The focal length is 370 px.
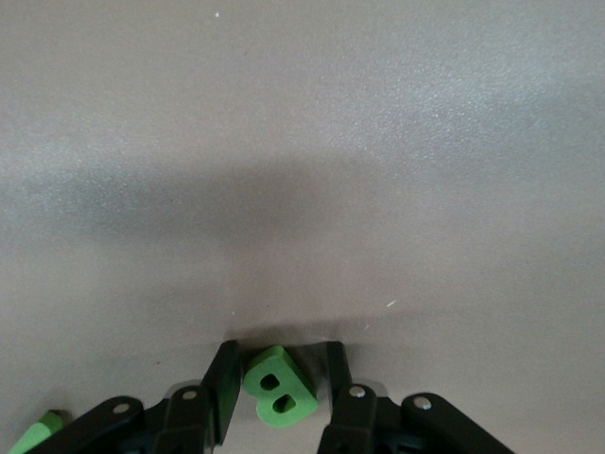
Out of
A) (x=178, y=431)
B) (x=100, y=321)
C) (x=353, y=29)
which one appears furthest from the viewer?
(x=100, y=321)

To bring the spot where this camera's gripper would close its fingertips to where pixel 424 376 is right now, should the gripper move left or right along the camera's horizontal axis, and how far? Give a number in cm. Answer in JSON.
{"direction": "right", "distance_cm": 6.2}

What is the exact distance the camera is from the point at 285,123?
5.42 inches

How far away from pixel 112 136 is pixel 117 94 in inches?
0.63

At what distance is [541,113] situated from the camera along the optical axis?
0.444 ft

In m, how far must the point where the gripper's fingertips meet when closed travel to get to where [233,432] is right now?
0.038

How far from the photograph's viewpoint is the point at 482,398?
0.157m

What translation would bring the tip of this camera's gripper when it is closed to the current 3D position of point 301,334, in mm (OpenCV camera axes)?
(9, -15, -11)

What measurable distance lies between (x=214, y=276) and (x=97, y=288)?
0.162 ft

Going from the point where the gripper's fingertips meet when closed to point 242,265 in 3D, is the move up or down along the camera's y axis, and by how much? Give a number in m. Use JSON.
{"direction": "up", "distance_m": 0.045}

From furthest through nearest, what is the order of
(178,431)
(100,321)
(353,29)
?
(100,321), (353,29), (178,431)

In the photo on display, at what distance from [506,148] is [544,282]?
0.057 meters

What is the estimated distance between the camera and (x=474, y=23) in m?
0.130

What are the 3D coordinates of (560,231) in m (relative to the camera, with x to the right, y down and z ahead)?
(0.101, 0.001, 0.143)

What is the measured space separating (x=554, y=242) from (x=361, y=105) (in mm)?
94

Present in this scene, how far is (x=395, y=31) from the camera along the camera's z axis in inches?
5.16

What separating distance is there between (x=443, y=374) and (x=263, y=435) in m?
0.084

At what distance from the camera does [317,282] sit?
14.9 centimetres

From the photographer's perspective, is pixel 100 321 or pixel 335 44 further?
pixel 100 321

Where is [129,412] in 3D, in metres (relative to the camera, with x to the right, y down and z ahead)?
(-0.051, 0.054, 0.105)

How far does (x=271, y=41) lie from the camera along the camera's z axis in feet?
0.434

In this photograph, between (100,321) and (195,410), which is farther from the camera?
(100,321)

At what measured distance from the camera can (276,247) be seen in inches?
5.76

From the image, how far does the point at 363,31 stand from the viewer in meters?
0.131

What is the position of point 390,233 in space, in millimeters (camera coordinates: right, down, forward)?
(34, 2, 145)

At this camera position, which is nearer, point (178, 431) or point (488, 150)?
point (178, 431)

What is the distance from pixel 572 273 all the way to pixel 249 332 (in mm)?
134
